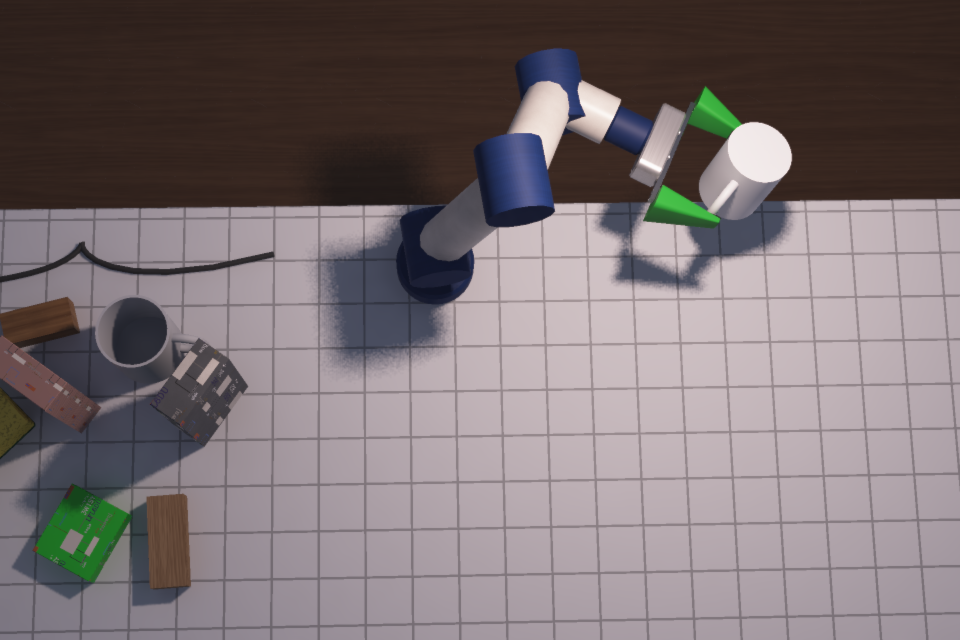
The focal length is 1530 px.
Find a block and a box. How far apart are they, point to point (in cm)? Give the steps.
Block: at (40, 322), depth ≈ 175.2 cm
Box: at (82, 533), depth ≈ 170.4 cm
Gap in the image plane ≈ 24.2 cm
Depth gap = 175.2 - 170.4 = 4.8 cm
Straight-line distance = sqrt(gap in the image plane^2 + depth gap^2) = sqrt(24.2^2 + 4.8^2) = 24.7 cm
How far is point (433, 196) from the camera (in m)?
2.531
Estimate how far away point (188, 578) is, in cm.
171.1
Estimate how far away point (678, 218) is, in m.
1.631
